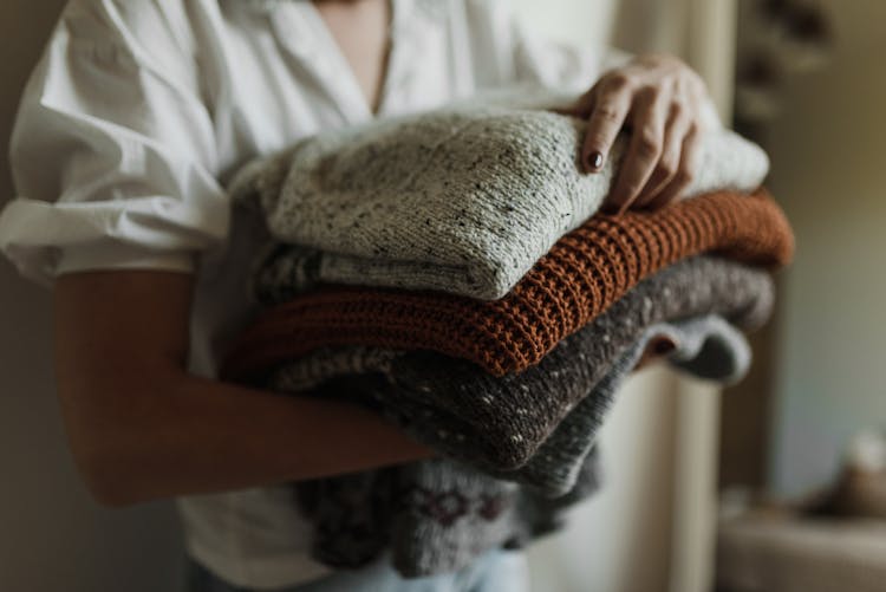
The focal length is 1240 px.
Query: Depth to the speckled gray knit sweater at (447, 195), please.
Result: 75.3 cm
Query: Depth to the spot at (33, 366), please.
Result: 92.9 cm
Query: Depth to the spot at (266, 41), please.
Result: 92.3 cm
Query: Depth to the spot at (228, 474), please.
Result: 84.1 cm
